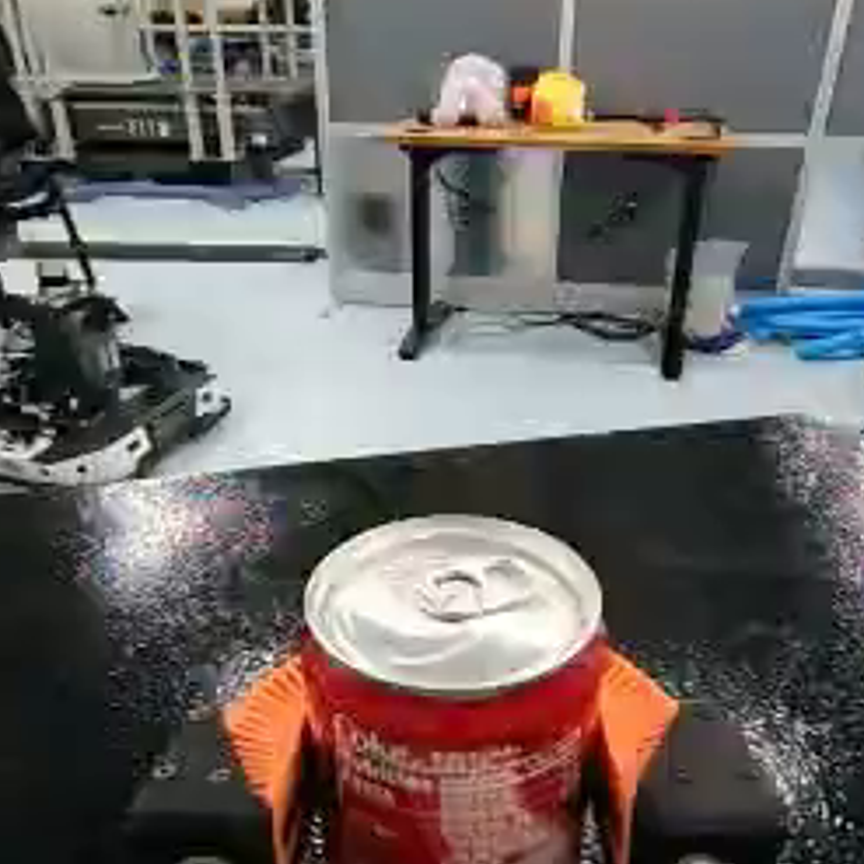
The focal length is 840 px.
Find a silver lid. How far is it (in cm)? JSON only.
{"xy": [456, 606], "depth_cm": 15.7}
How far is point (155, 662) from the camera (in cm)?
29.8
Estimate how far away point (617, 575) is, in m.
0.34
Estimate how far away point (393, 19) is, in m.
2.74
